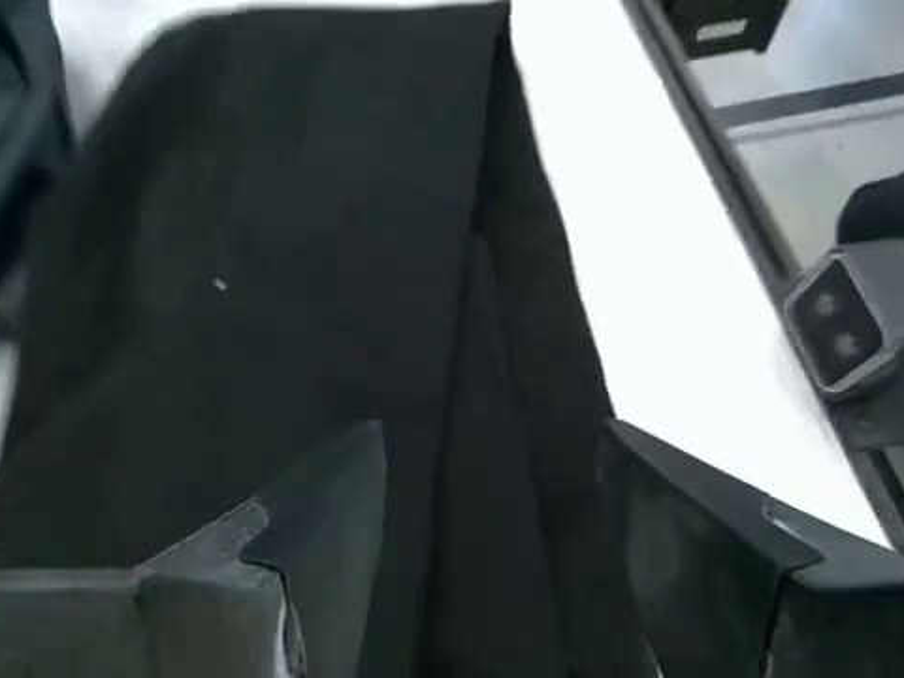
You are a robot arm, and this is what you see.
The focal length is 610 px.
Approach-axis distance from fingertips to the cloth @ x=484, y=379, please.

129 mm

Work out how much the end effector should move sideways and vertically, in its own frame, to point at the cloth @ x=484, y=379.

right: 10 mm and down: 41 mm

